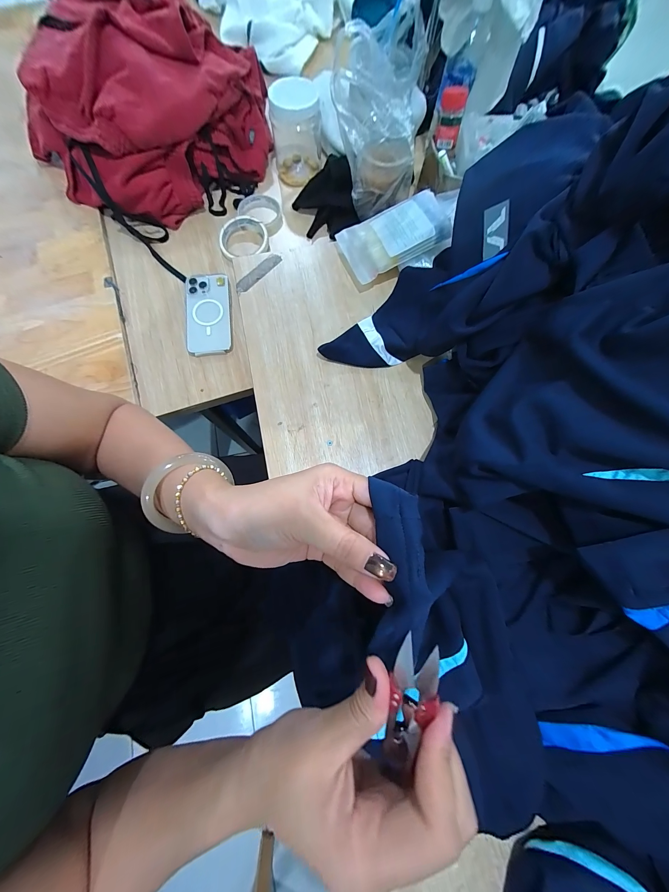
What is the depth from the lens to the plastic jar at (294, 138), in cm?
58.0
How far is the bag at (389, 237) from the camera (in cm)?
49.2
